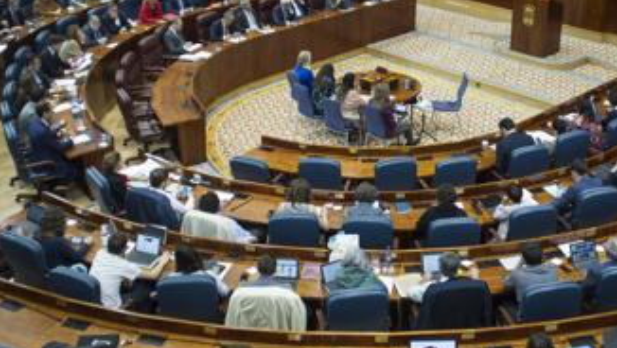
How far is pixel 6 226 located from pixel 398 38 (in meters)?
10.0

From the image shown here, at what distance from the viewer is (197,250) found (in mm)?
7855

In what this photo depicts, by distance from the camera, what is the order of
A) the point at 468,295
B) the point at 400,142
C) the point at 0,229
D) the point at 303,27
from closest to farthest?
the point at 468,295 < the point at 0,229 < the point at 400,142 < the point at 303,27

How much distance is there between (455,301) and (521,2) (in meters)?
10.3

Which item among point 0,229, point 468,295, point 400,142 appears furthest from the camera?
point 400,142

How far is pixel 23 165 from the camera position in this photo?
10.7 metres

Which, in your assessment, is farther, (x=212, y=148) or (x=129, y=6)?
(x=129, y=6)

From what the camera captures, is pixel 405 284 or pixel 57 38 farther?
pixel 57 38

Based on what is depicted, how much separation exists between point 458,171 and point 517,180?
672 mm

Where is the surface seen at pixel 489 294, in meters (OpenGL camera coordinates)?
(1.48, -0.98, -6.72)

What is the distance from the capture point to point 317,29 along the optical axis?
15.4 m

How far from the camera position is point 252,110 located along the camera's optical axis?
1386 centimetres

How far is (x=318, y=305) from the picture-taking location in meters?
7.35

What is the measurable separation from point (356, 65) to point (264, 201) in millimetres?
7385

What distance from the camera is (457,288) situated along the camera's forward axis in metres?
6.60

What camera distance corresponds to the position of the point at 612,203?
8.36 meters

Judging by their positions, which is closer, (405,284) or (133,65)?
(405,284)

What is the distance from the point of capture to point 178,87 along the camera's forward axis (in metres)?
12.6

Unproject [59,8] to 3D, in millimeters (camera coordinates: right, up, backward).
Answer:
(-4578, 3064, -15378)

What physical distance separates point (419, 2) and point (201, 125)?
9360 mm

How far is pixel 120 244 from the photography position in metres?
7.32

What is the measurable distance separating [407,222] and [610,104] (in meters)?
4.64

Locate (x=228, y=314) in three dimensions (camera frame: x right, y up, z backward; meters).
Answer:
(-0.64, -1.12, -6.77)
